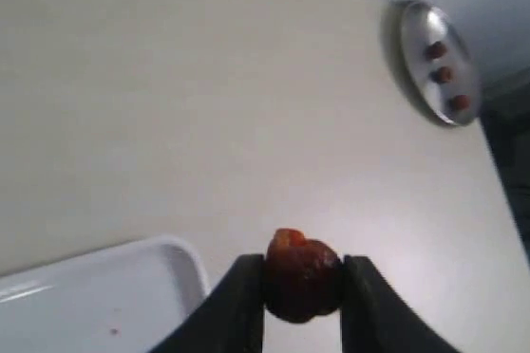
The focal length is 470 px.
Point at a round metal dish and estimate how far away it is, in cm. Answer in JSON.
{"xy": [425, 25], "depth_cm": 74.8}
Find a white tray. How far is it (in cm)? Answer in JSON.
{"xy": [81, 316], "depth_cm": 30.2}
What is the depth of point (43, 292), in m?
0.292
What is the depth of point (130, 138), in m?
0.365
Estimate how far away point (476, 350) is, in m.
0.571
